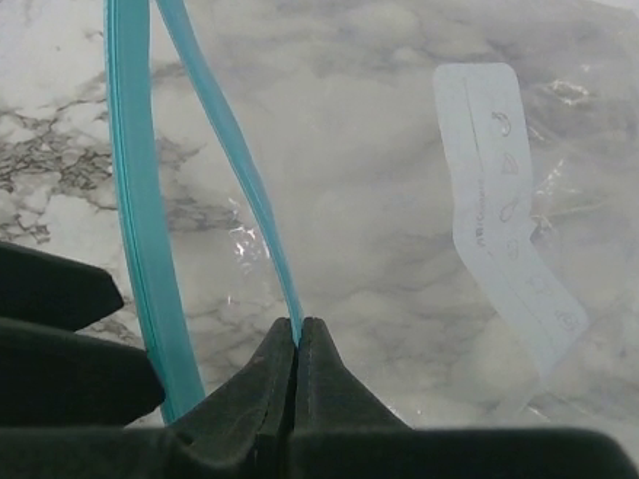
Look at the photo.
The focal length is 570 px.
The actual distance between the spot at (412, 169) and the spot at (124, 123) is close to 20.6 centimeters.
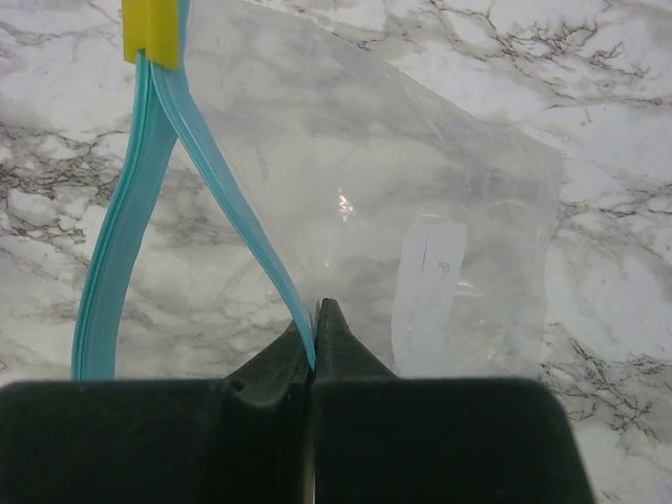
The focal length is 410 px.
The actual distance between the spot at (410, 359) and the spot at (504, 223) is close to 13.0 centimeters.
